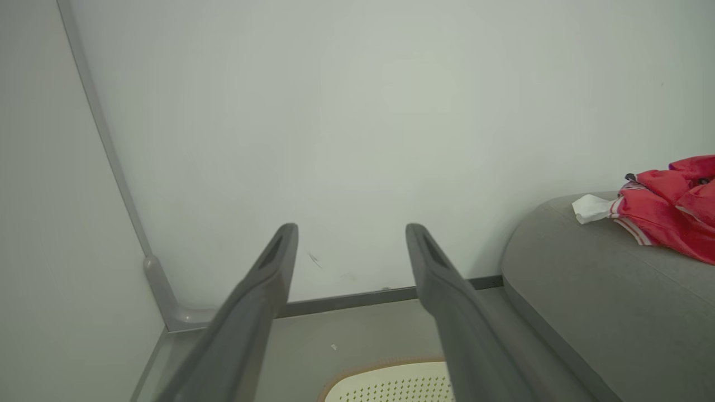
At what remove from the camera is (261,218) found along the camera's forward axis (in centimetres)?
57.3

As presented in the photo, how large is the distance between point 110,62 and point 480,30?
629mm

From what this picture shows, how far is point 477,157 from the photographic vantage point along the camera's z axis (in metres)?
0.61

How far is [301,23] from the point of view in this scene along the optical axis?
1.433 ft

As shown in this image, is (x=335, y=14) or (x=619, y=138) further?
(x=619, y=138)

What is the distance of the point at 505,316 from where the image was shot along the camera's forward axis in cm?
70.7

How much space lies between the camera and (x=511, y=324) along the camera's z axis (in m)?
0.69

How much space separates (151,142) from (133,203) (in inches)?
4.92

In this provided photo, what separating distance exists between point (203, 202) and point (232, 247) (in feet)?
0.39

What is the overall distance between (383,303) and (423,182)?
35.5 centimetres

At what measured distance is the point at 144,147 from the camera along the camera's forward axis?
1.537ft

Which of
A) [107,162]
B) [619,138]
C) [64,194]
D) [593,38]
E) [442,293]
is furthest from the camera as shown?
[619,138]

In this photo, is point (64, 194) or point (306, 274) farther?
point (306, 274)

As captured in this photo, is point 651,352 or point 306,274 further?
point 306,274

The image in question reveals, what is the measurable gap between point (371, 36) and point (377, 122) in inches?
5.89

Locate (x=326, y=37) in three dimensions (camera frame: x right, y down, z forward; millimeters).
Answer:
(-56, -263, 453)

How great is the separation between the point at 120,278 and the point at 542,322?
86.2 centimetres

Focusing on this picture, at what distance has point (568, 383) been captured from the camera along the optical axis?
0.55 m

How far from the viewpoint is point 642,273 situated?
0.42 meters

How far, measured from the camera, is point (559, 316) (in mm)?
551

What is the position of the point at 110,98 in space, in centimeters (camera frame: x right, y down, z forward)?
(-41.1, -15.7, 42.6)

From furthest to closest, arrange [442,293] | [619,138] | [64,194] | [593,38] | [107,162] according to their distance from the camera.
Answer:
[619,138] → [593,38] → [107,162] → [64,194] → [442,293]

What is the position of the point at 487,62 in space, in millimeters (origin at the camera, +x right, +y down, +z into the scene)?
(248, -255, 524)
